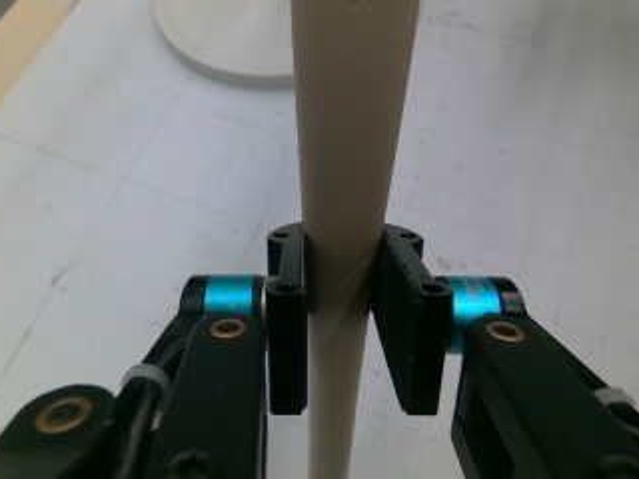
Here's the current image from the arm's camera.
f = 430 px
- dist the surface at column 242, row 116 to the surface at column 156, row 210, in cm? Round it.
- 9 cm
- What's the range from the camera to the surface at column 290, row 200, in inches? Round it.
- 11 in
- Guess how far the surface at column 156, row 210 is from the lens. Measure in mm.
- 271 mm
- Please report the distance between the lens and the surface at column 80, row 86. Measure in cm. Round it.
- 32 cm
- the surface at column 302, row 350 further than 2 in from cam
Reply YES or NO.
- YES
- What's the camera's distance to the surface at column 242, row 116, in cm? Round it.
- 30 cm
